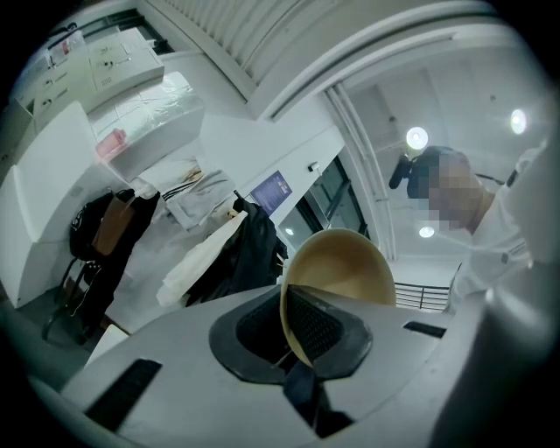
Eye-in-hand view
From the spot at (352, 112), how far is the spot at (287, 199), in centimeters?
287.6 cm.
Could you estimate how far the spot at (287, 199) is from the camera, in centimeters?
144.9 cm.
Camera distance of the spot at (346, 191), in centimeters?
321.9 cm.
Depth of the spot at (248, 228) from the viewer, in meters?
0.790 m.
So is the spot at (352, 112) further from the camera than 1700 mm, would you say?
Yes.
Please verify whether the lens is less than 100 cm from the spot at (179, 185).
Yes.
